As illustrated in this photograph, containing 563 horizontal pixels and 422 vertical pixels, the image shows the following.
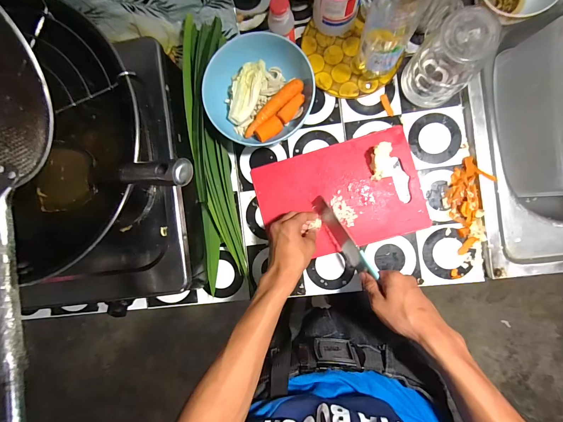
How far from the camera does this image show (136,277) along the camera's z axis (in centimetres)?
52.0

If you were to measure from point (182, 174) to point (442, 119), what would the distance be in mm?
450

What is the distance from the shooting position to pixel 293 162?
49.7cm

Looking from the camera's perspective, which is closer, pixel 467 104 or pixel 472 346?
pixel 467 104

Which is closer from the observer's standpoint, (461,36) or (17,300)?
(17,300)

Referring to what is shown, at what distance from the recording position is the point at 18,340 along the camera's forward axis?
283mm

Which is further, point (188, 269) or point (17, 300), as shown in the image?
point (188, 269)

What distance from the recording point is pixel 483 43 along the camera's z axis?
34.8cm

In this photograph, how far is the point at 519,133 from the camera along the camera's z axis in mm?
482

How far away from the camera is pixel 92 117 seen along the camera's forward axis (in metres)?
0.373

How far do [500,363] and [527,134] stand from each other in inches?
45.55

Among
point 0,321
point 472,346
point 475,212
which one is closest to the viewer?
point 0,321

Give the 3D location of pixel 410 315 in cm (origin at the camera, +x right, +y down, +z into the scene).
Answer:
(16.0, 13.0, 34.5)

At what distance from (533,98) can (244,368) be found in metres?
0.596

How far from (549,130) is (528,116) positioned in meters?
0.049

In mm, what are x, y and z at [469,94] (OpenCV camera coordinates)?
(303, -188, 447)

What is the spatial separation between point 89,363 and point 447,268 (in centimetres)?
164.7

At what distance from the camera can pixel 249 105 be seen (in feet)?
1.482

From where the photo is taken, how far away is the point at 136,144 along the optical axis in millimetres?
279

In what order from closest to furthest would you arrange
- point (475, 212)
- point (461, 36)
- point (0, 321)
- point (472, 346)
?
point (0, 321) < point (461, 36) < point (475, 212) < point (472, 346)

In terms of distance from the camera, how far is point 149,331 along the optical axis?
1355 mm

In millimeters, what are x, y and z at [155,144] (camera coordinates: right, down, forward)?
(-182, -95, 401)

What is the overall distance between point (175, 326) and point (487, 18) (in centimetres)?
153.1
